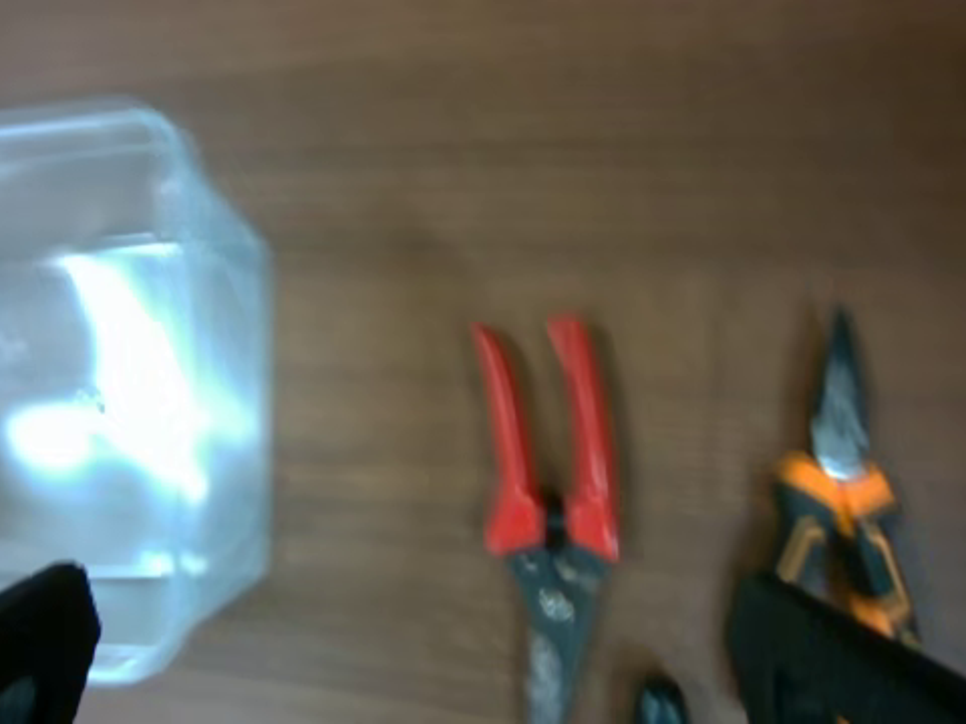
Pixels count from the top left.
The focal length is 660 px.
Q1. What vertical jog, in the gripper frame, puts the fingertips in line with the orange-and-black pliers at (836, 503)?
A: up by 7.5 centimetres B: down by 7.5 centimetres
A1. B

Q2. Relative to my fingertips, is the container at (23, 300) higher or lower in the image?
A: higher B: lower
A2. A

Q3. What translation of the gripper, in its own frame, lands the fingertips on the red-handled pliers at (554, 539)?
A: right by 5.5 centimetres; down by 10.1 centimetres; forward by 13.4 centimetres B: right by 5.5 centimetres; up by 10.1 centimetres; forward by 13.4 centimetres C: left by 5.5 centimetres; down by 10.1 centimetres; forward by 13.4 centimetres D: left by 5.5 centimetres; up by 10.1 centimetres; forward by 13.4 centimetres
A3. A

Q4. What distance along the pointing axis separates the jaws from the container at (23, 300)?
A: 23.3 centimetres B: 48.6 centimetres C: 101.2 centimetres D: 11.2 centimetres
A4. A

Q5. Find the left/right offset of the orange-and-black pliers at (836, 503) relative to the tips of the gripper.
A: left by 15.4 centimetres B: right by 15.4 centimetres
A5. B

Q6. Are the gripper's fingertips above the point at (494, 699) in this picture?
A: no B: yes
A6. B

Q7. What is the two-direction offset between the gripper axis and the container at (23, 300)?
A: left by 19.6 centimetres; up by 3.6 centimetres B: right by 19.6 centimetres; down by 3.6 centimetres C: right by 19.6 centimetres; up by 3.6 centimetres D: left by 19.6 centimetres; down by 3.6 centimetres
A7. D

